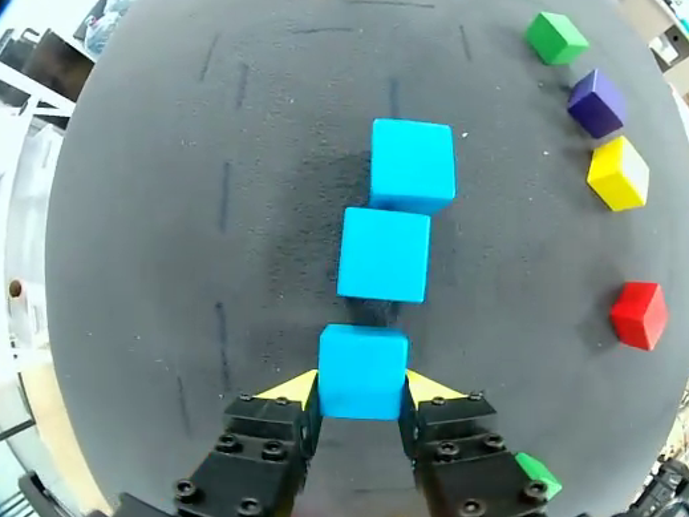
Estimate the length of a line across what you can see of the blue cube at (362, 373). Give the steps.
True size ≈ 3.1 cm
Opposite edges: (317, 370), (406, 376)
Size in the image = √((406 - 317)² + (376 - 370)²) = 89 px
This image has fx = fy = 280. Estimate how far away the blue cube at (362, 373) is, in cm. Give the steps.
Distance = focal length × true size / size in the image = 280 × 3.1 / 89 = 9.8 cm
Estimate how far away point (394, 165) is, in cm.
9.2
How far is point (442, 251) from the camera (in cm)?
12.1
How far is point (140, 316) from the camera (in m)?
0.122
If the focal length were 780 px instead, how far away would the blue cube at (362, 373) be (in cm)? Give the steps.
Distance = focal length × true size / size in the image = 780 × 3.1 / 89 = 27.2 cm
